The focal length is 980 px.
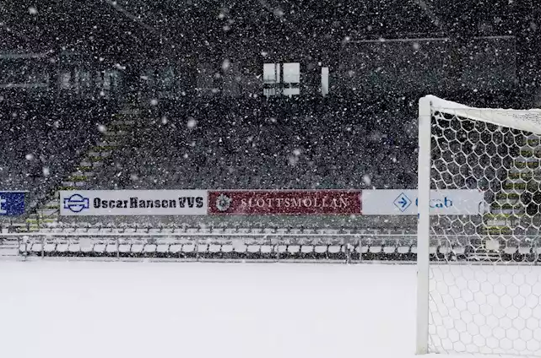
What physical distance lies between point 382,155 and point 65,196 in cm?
835

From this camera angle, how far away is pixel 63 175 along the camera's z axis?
2738 centimetres

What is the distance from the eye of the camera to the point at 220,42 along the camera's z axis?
96.0 feet

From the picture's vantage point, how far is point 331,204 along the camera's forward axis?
22955 millimetres

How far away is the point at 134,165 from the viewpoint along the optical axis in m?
27.2

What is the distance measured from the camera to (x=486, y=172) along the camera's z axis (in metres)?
23.6

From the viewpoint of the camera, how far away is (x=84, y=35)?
2881 centimetres

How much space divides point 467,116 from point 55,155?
68.0ft

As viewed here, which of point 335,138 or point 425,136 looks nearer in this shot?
point 425,136

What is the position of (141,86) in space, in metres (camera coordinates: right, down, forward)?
(-3.89, -2.79, 29.61)

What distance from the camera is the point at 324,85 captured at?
93.9 ft

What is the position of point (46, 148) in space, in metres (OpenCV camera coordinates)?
(-6.41, -0.88, 28.19)

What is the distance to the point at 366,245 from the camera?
21344mm

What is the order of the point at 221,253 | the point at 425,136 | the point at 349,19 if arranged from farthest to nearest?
the point at 349,19 → the point at 221,253 → the point at 425,136

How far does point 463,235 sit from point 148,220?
316 inches

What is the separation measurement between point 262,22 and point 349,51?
2.79 metres

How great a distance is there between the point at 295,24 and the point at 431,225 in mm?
8276

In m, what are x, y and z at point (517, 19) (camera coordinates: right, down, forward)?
(6.65, -4.28, 26.11)

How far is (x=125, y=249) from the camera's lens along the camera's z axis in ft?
74.0

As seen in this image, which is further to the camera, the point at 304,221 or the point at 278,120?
the point at 278,120

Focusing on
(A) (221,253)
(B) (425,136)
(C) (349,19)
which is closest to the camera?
(B) (425,136)

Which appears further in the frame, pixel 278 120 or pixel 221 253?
pixel 278 120

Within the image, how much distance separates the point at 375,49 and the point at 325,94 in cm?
199
